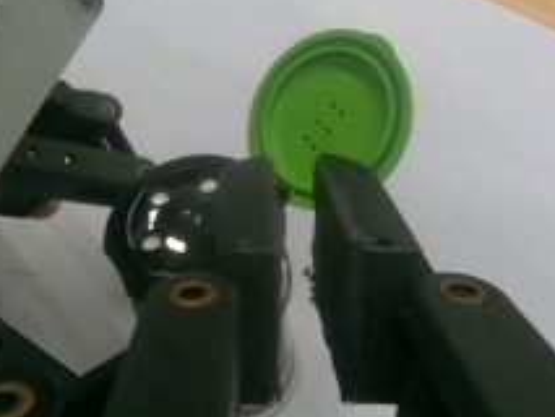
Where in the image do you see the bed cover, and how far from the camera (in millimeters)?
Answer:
I can't tell, because I don't see any bed cover.
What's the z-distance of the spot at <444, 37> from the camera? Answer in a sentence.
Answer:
The spot at <444, 37> sits 303 millimetres from the camera.
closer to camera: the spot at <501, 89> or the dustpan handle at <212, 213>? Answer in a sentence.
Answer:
I don't see any dustpan handle in this image.
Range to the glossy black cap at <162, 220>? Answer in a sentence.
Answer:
In this image, the depth of the glossy black cap at <162, 220> is roughly 125 millimetres.
